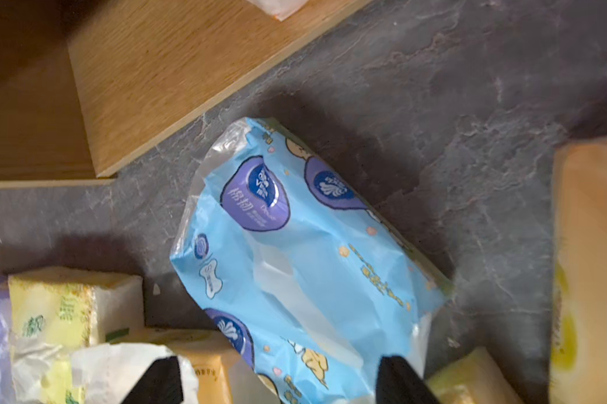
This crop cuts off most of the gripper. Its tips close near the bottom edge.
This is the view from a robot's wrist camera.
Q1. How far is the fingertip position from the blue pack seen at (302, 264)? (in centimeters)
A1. About 9.9 cm.

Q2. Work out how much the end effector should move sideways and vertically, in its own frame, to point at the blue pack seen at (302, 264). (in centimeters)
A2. 1.3 cm right / 4.2 cm down.

